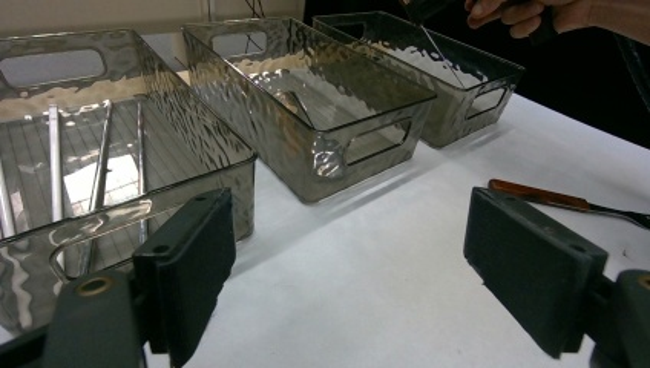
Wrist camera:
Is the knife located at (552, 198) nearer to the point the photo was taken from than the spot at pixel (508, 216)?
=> No.
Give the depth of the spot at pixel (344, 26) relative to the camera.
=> Around 0.526m.
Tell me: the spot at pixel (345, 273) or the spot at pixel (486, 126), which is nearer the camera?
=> The spot at pixel (345, 273).
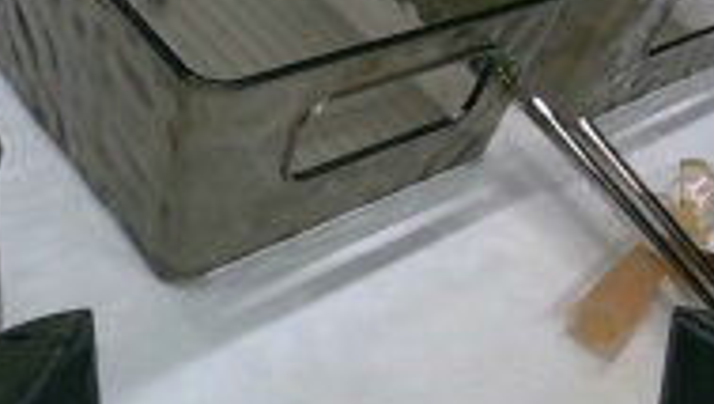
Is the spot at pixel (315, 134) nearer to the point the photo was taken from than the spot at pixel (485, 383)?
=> No.
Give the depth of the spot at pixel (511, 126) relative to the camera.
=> Around 0.355m.
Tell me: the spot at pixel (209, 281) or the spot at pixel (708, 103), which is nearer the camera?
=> The spot at pixel (209, 281).
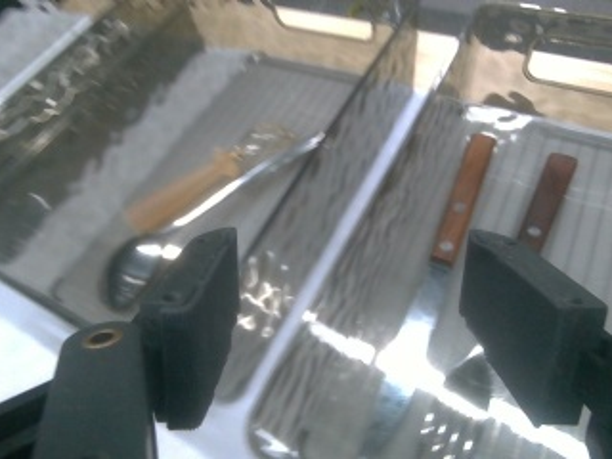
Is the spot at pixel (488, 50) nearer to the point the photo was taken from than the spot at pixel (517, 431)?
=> No.
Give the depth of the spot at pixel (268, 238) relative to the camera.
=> Around 0.180m.
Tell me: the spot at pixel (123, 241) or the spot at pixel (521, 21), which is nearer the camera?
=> The spot at pixel (521, 21).
